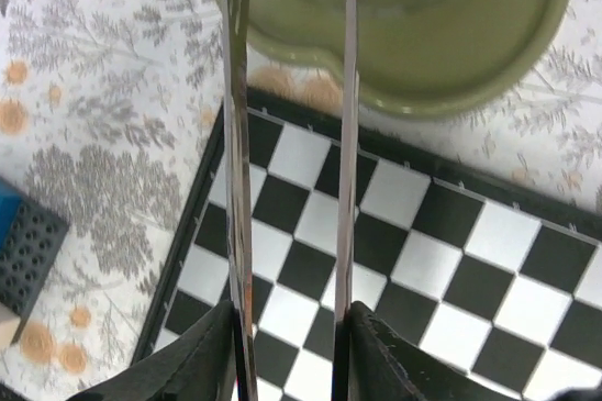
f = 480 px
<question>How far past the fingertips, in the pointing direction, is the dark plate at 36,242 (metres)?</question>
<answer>0.187 metres.</answer>
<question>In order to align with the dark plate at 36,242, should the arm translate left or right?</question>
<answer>Left.</answer>
